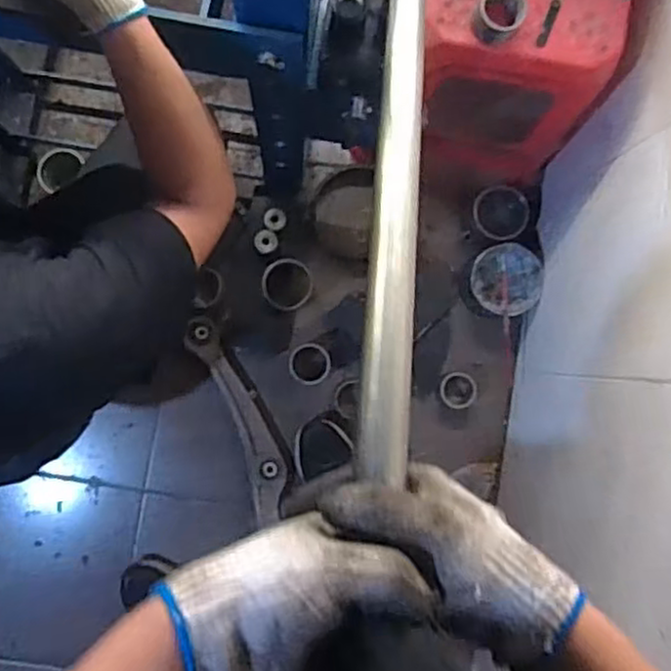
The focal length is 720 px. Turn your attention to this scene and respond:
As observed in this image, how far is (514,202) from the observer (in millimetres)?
1214

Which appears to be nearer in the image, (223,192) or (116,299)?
(116,299)

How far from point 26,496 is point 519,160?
103.5 cm

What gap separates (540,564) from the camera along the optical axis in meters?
0.398

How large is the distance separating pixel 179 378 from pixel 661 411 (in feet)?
2.526

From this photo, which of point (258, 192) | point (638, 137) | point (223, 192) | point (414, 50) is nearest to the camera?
point (414, 50)

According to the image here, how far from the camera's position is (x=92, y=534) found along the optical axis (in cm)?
126.0

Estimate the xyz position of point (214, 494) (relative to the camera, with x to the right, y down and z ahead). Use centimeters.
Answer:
(-21.0, 27.2, 125.1)

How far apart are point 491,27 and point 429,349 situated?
1.861ft

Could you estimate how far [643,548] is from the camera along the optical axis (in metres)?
0.783

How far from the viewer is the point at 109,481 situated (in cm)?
125.8

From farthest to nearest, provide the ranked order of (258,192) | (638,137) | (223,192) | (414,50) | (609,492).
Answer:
1. (258,192)
2. (638,137)
3. (609,492)
4. (223,192)
5. (414,50)

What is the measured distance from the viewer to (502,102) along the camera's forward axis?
1217 mm

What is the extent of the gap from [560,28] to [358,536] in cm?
75.4

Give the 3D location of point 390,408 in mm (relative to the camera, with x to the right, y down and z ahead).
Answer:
(32, 43, 432)

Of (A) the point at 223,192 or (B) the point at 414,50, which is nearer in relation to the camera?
(B) the point at 414,50

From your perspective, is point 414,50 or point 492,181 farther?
point 492,181

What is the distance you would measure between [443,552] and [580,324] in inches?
26.99

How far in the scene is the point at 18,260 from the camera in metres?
0.625

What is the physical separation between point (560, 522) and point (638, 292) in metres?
0.316

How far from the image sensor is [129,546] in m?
1.249

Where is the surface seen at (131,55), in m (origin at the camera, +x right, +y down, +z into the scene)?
(-0.181, -0.250, 0.616)

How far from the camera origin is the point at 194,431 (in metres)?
1.248
